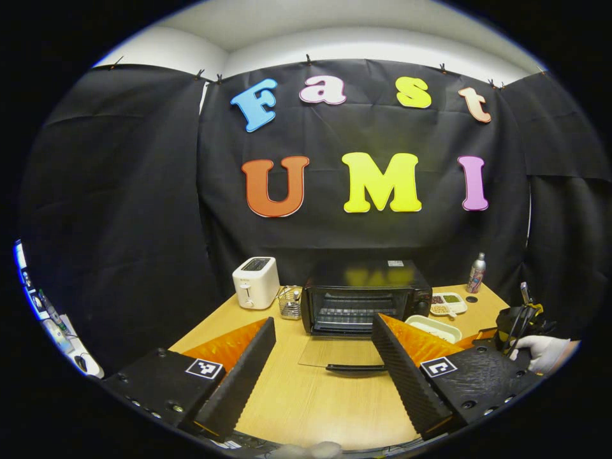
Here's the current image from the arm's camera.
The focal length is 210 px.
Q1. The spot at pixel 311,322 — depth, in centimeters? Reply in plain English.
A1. The estimated depth of the spot at pixel 311,322 from the camera is 48.8 centimeters.

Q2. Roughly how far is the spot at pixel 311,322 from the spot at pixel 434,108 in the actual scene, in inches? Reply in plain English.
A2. The actual distance between the spot at pixel 311,322 and the spot at pixel 434,108 is close to 43.6 inches.

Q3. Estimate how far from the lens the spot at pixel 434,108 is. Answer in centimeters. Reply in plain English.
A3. In this image, the depth of the spot at pixel 434,108 is roughly 64.9 centimeters.

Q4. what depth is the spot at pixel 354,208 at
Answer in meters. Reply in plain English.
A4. The spot at pixel 354,208 lies at roughly 0.794 meters from the camera.

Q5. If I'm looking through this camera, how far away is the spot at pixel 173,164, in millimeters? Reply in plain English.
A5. In this image, the depth of the spot at pixel 173,164 is roughly 687 millimeters.

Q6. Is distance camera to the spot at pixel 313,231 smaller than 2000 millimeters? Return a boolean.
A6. True

